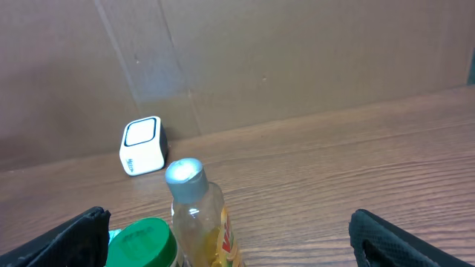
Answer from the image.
Q1. If the gripper were to line up with the silver cap @ 185,176, would it shift left or right? Answer in JSON.
A1. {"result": "left"}

Q2. After a 4 cm push forward along its pointing axis, is the end effector still shy of the silver cap @ 185,176? Answer in JSON.
A2. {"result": true}

Q3. Along the direction of approach, how far does the green-lidded jar @ 142,247 lie ahead of the tips? [cm] Answer in JSON.
A3. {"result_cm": 9.3}

Q4. How far to the left or right of where the gripper is pointing is the green-lidded jar @ 142,247? [cm] Answer in JSON. Count right as positive.
A4. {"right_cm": -9.1}

